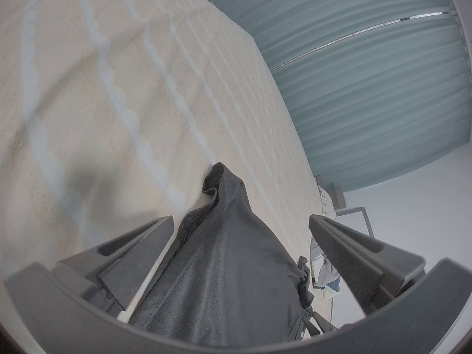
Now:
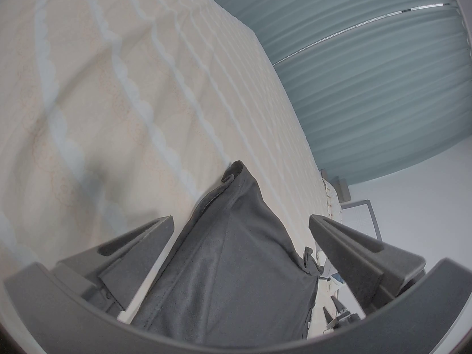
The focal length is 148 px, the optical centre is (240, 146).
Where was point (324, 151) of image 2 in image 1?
[320, 158]
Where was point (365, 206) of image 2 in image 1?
[360, 213]
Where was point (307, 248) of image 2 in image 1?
[302, 257]
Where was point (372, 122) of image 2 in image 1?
[368, 130]
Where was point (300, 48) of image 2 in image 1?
[299, 55]
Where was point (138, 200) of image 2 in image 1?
[121, 219]
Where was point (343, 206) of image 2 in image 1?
[338, 213]
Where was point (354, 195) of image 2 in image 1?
[349, 202]
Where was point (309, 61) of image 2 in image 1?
[307, 68]
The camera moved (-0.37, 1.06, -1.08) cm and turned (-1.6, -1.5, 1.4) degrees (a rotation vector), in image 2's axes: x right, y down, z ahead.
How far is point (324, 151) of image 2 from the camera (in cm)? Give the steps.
Same point in image 1: (320, 158)
Lens distortion: too large to triangulate
Estimated depth ≈ 149.8 cm
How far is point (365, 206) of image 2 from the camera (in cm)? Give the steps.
Same point in image 1: (360, 213)
Lens distortion: too large to triangulate
Estimated depth ≈ 122.7 cm
